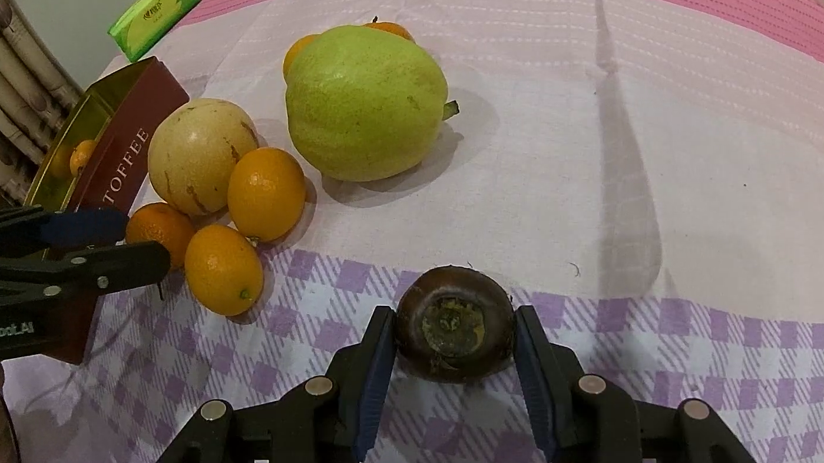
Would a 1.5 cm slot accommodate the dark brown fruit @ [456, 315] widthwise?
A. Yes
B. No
B

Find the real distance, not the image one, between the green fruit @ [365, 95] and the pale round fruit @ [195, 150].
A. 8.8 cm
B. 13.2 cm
A

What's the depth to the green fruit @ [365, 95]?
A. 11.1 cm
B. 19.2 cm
A

